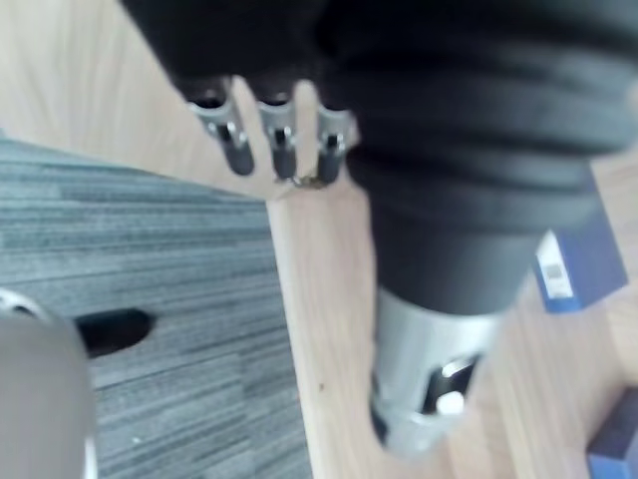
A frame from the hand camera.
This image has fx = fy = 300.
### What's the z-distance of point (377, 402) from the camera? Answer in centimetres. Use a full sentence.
Along the camera's viewing axis, point (377, 402) is 10.9cm out.

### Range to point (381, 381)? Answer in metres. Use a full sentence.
In this image, the depth of point (381, 381) is roughly 0.102m.

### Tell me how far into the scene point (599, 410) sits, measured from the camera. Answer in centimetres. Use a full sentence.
Point (599, 410) has a depth from the camera of 39.6cm.

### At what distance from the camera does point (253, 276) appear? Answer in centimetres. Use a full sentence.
The distance from the camera to point (253, 276) is 64.1cm.

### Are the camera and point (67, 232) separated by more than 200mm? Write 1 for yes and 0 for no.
1

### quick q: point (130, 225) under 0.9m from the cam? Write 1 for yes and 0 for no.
1

